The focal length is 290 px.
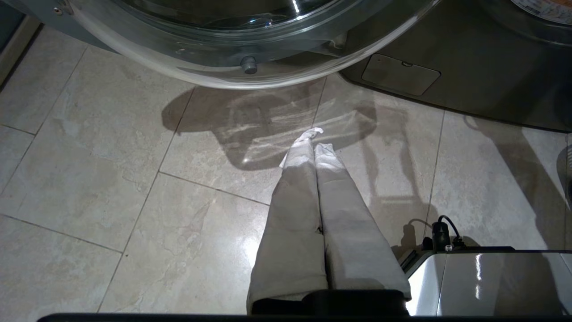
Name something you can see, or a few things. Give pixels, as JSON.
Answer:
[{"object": "black cable plug", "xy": [440, 232]}]

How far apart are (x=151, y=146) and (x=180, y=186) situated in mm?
136

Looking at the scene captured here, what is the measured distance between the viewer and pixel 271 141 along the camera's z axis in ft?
2.53

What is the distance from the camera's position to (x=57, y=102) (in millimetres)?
786

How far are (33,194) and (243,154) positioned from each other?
0.54m

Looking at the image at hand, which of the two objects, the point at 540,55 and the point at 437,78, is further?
the point at 437,78

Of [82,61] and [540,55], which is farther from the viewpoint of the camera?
[82,61]

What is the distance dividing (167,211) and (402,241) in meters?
0.58

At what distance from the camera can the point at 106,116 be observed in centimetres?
77.8

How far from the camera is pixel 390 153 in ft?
2.53

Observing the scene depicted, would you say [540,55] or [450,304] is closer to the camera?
[450,304]

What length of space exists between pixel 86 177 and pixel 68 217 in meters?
0.10

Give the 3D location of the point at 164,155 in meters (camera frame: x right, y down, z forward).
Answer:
(-0.316, -0.025, 0.754)

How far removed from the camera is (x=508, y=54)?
1.880 feet

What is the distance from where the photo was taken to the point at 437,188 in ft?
2.45

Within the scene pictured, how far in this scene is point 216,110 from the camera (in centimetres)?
79.0

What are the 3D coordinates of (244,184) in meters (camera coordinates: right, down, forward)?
(-0.106, 0.049, 0.740)

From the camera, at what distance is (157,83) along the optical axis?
0.81 m
